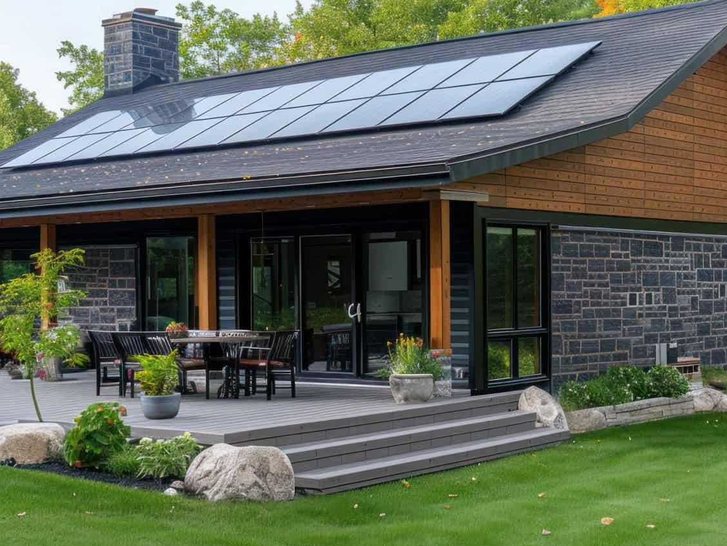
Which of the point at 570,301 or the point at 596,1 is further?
the point at 596,1

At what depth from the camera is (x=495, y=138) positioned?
1163 centimetres

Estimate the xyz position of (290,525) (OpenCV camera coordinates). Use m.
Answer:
(-0.48, 1.67, 7.41)

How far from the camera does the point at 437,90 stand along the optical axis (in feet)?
48.1

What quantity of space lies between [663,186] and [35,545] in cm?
1014

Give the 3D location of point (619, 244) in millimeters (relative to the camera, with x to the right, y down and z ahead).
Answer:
(3091, -342, 13724)

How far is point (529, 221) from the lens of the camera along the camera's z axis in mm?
12148

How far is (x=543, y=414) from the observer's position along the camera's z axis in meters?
11.6

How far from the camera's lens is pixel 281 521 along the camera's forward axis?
7.51m

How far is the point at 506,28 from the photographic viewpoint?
3282 cm

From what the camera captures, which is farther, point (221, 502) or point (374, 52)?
point (374, 52)

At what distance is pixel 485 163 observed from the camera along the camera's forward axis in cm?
1043

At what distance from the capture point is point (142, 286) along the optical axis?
1501cm

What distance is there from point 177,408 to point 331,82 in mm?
8159

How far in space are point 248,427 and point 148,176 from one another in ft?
17.2

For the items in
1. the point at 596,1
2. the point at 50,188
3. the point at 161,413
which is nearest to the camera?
the point at 161,413

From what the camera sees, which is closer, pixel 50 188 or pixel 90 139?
pixel 50 188

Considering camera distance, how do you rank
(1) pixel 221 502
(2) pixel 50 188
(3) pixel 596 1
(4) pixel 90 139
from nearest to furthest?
(1) pixel 221 502
(2) pixel 50 188
(4) pixel 90 139
(3) pixel 596 1

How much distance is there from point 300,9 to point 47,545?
102ft

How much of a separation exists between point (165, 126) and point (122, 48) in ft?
16.6

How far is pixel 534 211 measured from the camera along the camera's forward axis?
12.2 metres

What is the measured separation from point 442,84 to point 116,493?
28.0 feet

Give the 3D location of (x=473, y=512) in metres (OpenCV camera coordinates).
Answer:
(0.78, 1.71, 8.08)
